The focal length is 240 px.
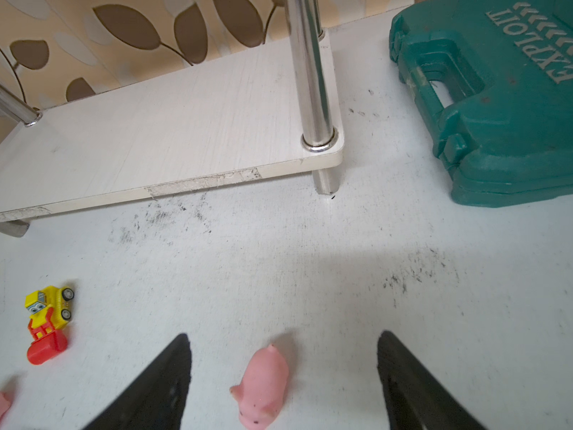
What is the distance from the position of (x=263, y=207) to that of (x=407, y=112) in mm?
199

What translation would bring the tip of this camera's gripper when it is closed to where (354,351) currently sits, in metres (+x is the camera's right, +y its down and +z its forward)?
(0.054, 0.046, 0.089)

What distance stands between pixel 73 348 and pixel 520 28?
20.35 inches

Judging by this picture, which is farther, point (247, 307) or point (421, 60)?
point (421, 60)

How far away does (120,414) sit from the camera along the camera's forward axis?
0.059 metres

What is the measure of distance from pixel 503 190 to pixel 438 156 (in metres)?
0.058

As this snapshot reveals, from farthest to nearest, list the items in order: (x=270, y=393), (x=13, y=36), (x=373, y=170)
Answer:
1. (x=13, y=36)
2. (x=373, y=170)
3. (x=270, y=393)

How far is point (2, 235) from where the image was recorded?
383 millimetres

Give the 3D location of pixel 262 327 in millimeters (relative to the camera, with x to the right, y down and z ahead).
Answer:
(-21, 91, 210)

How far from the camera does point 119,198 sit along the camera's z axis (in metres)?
0.256

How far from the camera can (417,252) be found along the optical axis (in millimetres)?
209

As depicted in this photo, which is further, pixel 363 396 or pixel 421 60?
pixel 421 60

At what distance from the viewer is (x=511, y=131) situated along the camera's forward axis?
6.87 inches

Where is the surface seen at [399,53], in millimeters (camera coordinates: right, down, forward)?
(132, -178, 285)

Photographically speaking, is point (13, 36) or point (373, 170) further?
point (13, 36)

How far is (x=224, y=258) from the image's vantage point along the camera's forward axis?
0.832ft

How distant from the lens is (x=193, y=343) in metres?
0.217

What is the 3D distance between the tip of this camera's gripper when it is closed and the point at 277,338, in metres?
0.116

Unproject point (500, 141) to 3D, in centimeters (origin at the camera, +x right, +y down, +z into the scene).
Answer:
(15.0, -4.9, 17.4)

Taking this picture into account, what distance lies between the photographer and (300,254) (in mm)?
234

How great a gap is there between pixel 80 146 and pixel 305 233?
34.0 centimetres

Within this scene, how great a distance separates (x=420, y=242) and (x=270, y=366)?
0.154 metres

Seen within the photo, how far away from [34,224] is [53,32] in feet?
1.164

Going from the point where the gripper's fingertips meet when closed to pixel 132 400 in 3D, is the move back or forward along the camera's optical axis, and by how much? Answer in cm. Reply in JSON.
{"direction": "back", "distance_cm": 3.3}

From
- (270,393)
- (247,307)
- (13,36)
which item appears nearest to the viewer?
(270,393)

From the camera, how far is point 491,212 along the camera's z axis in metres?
0.210

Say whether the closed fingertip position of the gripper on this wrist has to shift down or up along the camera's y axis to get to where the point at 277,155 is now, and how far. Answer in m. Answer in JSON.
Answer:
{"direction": "up", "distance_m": 0.099}
